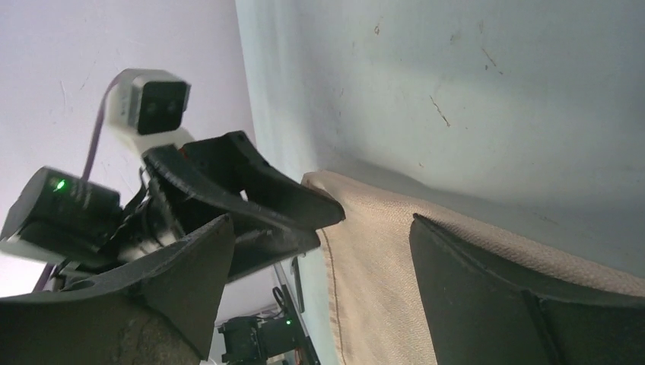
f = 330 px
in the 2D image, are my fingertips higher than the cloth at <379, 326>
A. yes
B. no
A
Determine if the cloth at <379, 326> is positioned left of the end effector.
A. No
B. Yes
A
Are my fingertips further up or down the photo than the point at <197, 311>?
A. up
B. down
A
